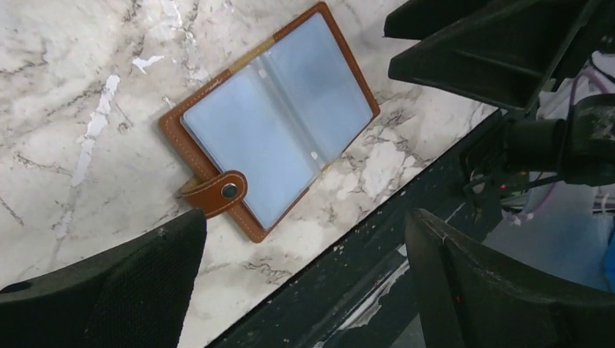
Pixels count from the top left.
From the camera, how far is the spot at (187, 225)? around 129 mm
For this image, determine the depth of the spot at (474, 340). around 84 mm
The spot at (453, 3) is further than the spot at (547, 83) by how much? around 33 mm
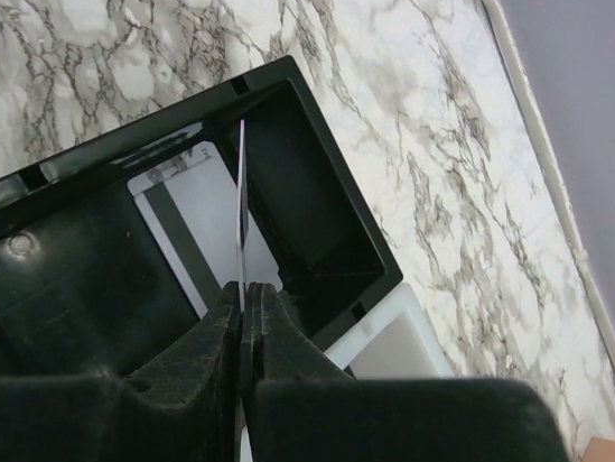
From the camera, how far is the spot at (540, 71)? around 478 mm
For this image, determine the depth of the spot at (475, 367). around 387 mm
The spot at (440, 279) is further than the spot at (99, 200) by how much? around 144 mm
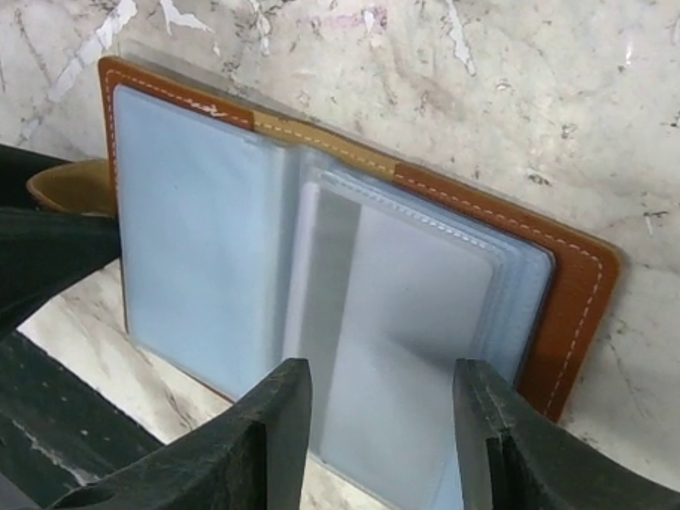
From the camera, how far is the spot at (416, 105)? around 151 mm
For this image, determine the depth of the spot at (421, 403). around 166 mm
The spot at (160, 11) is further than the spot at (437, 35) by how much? around 50 mm
